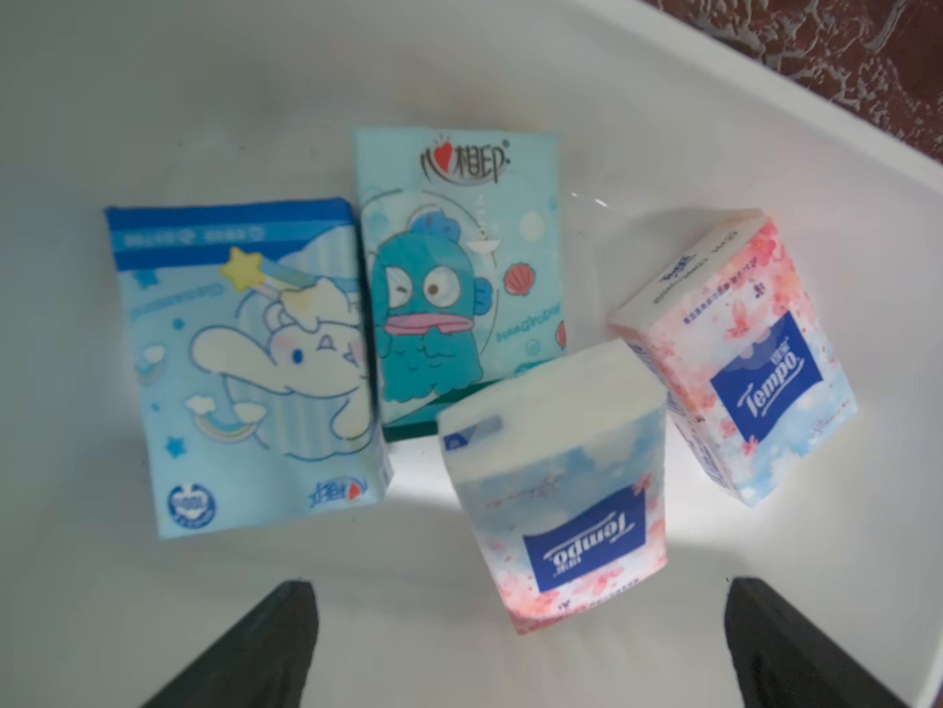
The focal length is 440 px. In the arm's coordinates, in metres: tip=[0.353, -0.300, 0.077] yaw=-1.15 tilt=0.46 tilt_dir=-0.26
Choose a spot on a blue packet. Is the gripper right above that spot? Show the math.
Blue packet: pixel (244, 365)
Going straight down, the gripper lands at: (503, 559)
Gap right in the picture ≈ -0.057 m
Gap up in the picture ≈ 0.046 m
Picture right, in the arm's axes = (cos(yaw), sin(yaw)) = (cos(-1.15), sin(-1.15)) = (0.408, -0.913)
Picture up, in the arm's axes = (-sin(yaw), cos(yaw)) = (0.913, 0.408)
Move = gap right × picture right + gap up × picture up = -0.057 × (0.408, -0.913) + 0.046 × (0.913, 0.408) = (0.019, 0.071) m
Target = tip + move = (0.353, -0.300) + (0.019, 0.071) = (0.372, -0.229) m
Distance to move = √(0.019² + 0.071²) = 0.073 m
Lined up (within 0.02 m)? 0.073 ≥ 0.02, so no
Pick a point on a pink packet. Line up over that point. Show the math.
Pink packet: pixel (559, 489)
Going straight down, the gripper lands at: (503, 559)
Gap right in the picture ≈ 0.011 m
Gap up in the picture ≈ 0.019 m
Picture right, in the arm's axes = (cos(yaw), sin(yaw)) = (cos(-1.15), sin(-1.15)) = (0.408, -0.913)
Picture up, in the arm's axes = (-sin(yaw), cos(yaw)) = (0.913, 0.408)
Move = gap right × picture right + gap up × picture up = 0.011 × (0.408, -0.913) + 0.019 × (0.913, 0.408) = (0.022, -0.002) m
Target = tip + move = (0.353, -0.300) + (0.022, -0.002) = (0.375, -0.302) m
Distance to move = √(0.022² + (-0.002)²) = 0.022 m
Lined up already (within 0.02 m)? 0.022 ≥ 0.02, so no
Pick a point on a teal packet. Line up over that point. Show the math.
Teal packet: pixel (456, 268)
Going straight down, the gripper lands at: (503, 559)
Gap right in the picture ≈ -0.008 m
Gap up in the picture ≈ 0.067 m
Picture right, in the arm's axes = (cos(yaw), sin(yaw)) = (cos(-1.15), sin(-1.15)) = (0.408, -0.913)
Picture up, in the arm's axes = (-sin(yaw), cos(yaw)) = (0.913, 0.408)
Move = gap right × picture right + gap up × picture up = -0.008 × (0.408, -0.913) + 0.067 × (0.913, 0.408) = (0.058, 0.035) m
Target = tip + move = (0.353, -0.300) + (0.058, 0.035) = (0.411, -0.265) m
Distance to move = √(0.058² + 0.035²) = 0.068 m
Lined up already (within 0.02 m)? 0.068 ≥ 0.02, so no
